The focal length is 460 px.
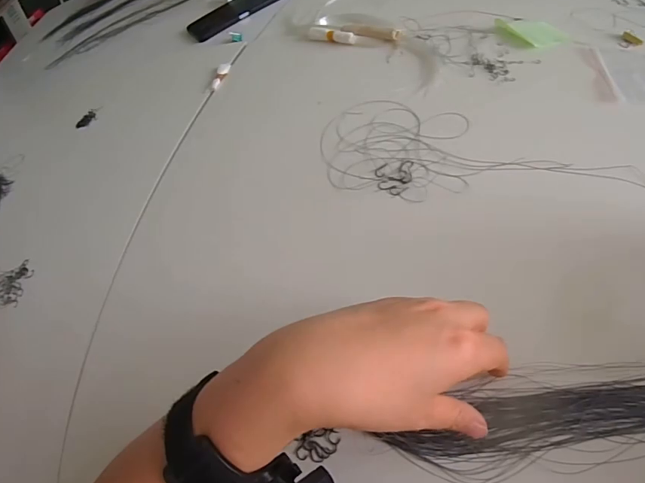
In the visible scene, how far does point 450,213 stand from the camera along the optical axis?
340mm

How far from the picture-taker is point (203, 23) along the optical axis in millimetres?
663

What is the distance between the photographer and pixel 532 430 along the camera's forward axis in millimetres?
241

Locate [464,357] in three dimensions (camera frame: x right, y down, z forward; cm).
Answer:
(6.6, 5.4, 20.3)

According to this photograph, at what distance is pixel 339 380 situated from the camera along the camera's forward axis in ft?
0.601

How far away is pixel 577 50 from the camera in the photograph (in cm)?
42.9

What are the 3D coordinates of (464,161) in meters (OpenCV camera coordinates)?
(0.116, -0.069, 0.371)

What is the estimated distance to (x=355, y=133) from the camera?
0.416 m

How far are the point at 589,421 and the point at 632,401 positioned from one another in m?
0.033

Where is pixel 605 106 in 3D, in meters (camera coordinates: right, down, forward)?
(0.262, -0.142, 0.372)

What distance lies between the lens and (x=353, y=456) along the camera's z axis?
0.266 meters

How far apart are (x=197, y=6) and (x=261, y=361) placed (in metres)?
0.725

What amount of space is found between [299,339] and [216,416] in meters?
0.052

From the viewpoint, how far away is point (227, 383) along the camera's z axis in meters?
0.200

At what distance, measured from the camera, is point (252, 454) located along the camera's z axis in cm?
18.9
